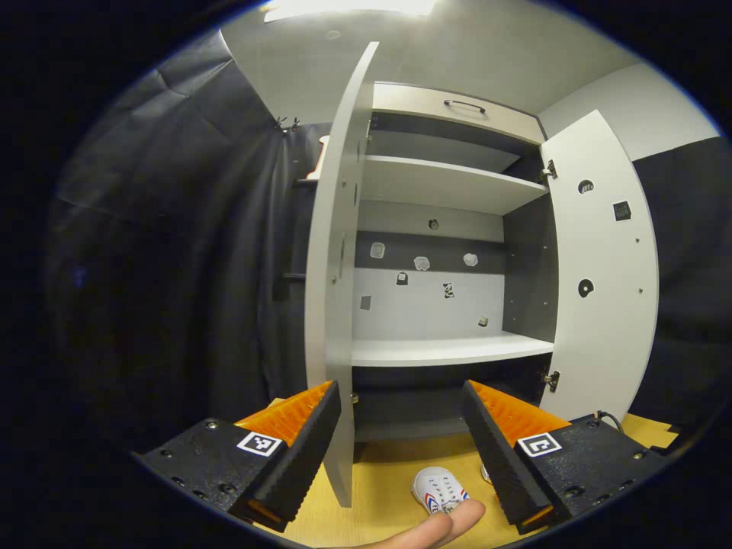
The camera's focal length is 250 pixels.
measured depth of the spot at pixel [578, 159]:
325 millimeters.
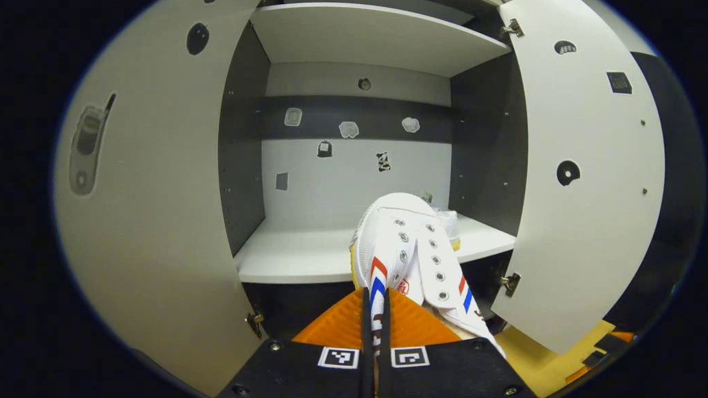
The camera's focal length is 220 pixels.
measured depth of the spot at pixel [301, 33]:
287 millimeters.
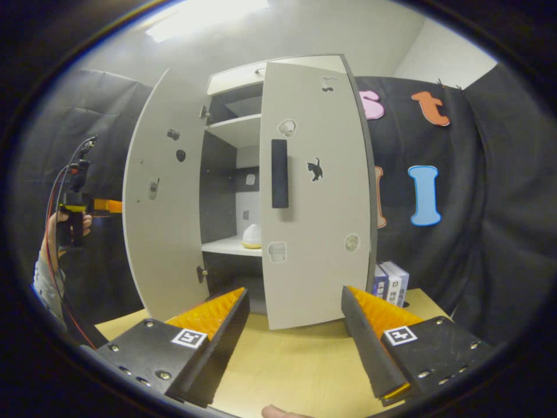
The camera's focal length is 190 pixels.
measured depth of the spot at pixel [364, 304]:
102 millimeters.
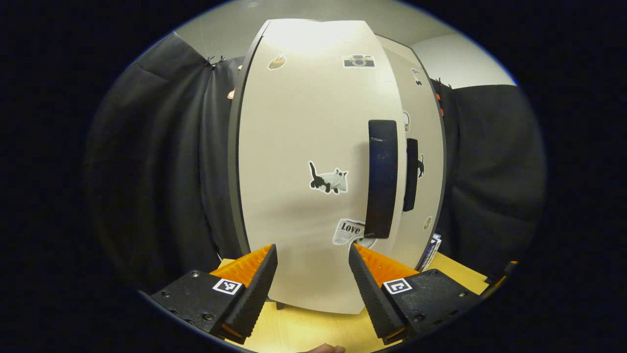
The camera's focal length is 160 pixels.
measured depth of the spot at pixel [233, 85]:
629 millimeters.
